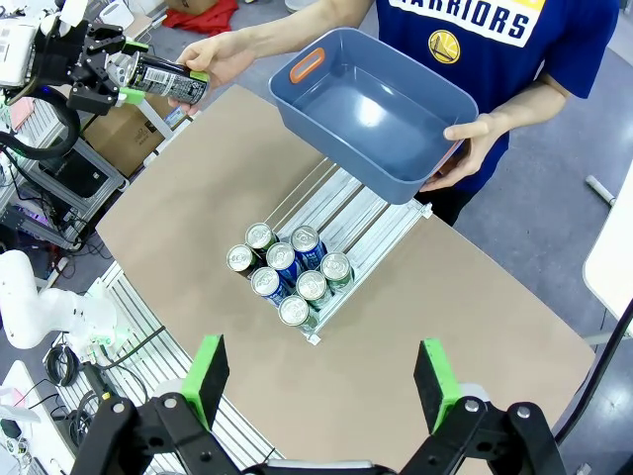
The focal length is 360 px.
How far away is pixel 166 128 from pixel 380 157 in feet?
5.927

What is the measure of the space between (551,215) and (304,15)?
164.9 centimetres

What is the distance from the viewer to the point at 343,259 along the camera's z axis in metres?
0.609

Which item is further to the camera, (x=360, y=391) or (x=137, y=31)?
(x=137, y=31)

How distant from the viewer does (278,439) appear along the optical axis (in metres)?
0.657

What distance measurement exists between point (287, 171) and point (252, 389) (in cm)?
50.4

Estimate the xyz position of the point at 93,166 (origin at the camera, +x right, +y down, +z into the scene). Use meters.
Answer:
(-1.320, -0.473, 1.799)

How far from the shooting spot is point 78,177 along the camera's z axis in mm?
1812

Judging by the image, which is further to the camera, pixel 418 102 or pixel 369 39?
pixel 418 102

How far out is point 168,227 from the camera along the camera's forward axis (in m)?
0.851

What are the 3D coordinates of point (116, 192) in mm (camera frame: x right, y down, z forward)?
(-1250, -338, 1982)

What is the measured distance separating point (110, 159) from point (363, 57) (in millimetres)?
1816

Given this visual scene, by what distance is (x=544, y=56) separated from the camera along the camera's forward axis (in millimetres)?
480

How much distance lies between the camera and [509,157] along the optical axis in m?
1.711

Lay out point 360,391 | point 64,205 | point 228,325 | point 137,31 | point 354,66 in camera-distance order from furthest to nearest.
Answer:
point 64,205, point 137,31, point 228,325, point 360,391, point 354,66

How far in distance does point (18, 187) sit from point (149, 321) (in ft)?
3.890

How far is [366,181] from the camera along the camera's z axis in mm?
539

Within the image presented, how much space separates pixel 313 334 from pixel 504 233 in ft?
4.384

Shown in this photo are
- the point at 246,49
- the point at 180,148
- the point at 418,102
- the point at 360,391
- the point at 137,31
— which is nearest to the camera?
the point at 246,49

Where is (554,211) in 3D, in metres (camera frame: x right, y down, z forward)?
(1.266, -0.186, 1.586)

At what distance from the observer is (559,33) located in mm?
404

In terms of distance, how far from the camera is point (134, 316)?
0.935m
